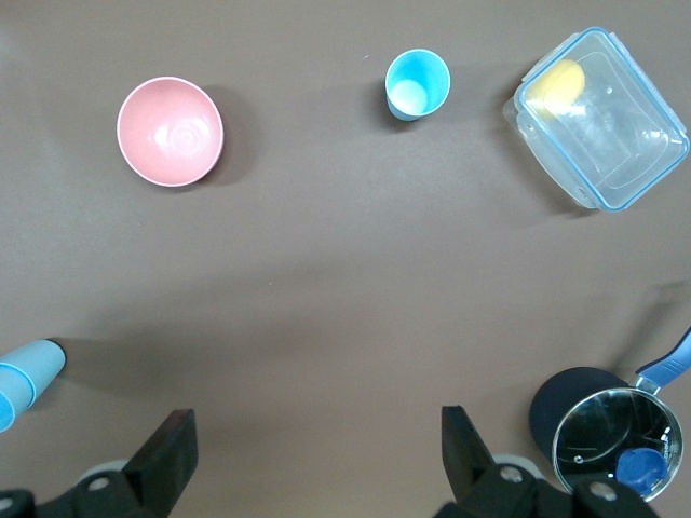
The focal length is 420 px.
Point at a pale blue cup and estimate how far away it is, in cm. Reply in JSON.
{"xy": [418, 76], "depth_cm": 54.3}
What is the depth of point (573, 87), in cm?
51.3
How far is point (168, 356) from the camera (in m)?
0.62
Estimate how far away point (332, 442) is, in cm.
63.8
